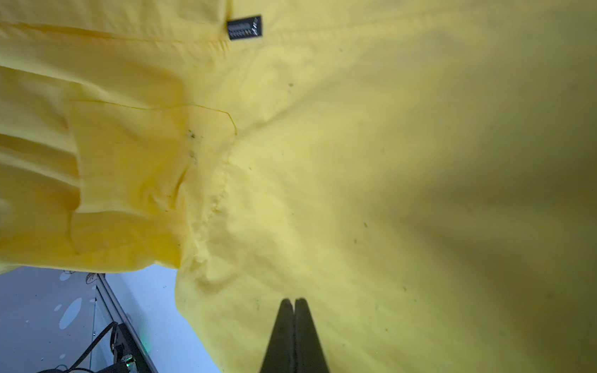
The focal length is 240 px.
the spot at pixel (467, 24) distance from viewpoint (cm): 10
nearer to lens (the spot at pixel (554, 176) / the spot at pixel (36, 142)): spot at pixel (554, 176)
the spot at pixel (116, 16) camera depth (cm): 15
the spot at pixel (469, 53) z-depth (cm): 10
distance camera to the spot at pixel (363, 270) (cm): 13
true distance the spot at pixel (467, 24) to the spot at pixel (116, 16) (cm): 20
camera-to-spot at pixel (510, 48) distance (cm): 9
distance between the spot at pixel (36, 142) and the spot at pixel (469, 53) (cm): 27
